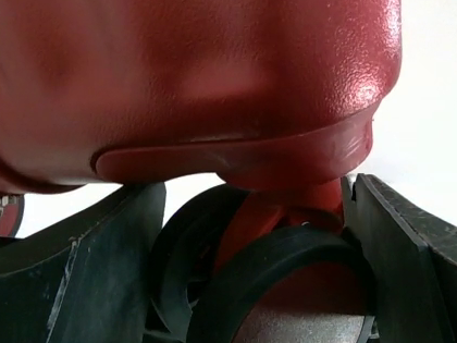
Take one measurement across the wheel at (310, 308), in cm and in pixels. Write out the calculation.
Real size ≈ 4.8 cm
Edge pixels: (195, 308), (373, 308)
Apparent size = 373 - 195 = 178 px
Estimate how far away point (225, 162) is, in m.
0.103
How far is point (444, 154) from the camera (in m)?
0.787
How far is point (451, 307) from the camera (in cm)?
6.7
